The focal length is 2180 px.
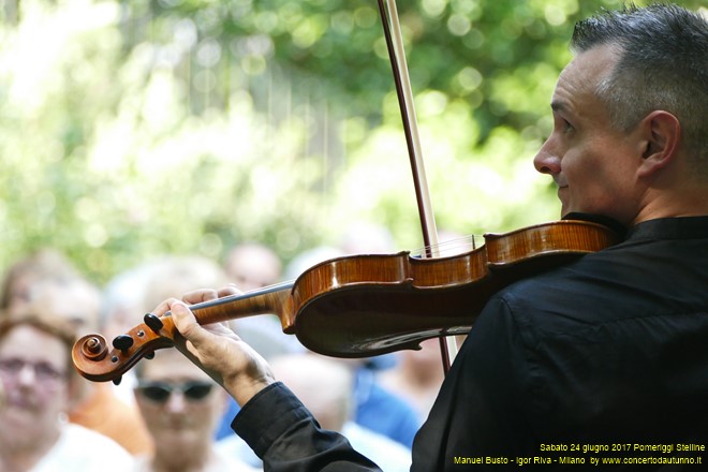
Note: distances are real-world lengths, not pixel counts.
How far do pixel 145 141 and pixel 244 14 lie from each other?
7.56ft

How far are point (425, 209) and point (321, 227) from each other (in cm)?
1457

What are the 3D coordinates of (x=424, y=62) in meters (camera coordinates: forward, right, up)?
(18.67, 0.60, 1.48)

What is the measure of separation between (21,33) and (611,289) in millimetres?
13535

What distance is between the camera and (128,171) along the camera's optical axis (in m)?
17.2

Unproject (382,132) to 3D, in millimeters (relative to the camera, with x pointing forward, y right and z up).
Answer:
(18812, 245, 893)

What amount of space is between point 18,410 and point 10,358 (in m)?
0.20

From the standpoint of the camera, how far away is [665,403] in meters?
3.07

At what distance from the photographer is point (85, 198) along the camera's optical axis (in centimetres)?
1692

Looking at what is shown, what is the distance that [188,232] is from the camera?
1784cm

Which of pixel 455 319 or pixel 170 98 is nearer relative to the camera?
pixel 455 319

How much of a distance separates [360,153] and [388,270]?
1552cm

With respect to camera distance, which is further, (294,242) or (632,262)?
(294,242)

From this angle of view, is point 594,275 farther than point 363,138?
No

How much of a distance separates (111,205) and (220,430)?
9.25 meters

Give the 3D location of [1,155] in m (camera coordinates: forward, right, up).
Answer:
(16.00, -2.59, 0.59)

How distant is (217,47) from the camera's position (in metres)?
19.9

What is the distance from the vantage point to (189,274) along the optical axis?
9172 millimetres

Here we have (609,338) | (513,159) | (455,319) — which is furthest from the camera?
(513,159)

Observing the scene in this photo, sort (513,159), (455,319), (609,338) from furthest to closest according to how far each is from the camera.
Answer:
(513,159) > (455,319) > (609,338)

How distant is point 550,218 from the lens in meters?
16.9

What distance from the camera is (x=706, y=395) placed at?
3107mm

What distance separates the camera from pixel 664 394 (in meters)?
3.07
